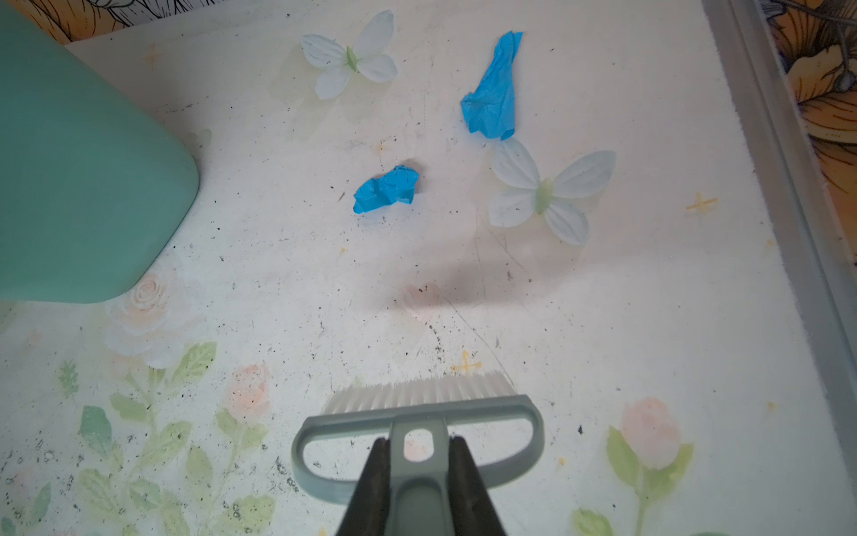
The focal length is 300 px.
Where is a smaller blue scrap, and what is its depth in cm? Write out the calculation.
Location: (391, 188)
Endpoints: (354, 194), (416, 182)
Size in the image = sqrt((416 - 354)**2 + (194 - 182)**2) = 63 px
True size ~ 5.8 cm
Distance from the camera = focal length * true size / size in the image = 300 * 5.8 / 63 = 27.6 cm
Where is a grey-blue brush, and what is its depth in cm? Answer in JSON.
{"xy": [492, 403], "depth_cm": 10.6}
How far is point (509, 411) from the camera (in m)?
0.107
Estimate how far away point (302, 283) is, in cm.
28.4
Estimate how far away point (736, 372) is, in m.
0.223
